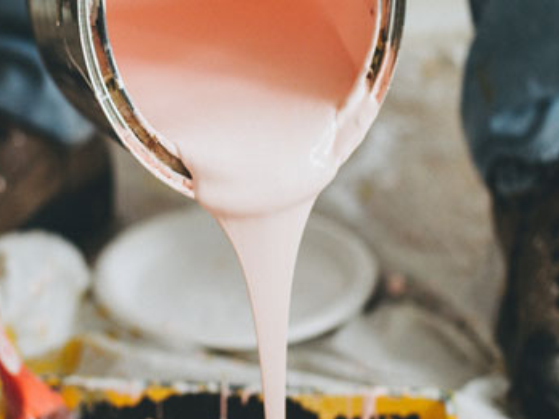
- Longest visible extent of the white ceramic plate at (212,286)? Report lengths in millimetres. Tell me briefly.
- Measured along its longest side, the white ceramic plate at (212,286) is about 227 millimetres.
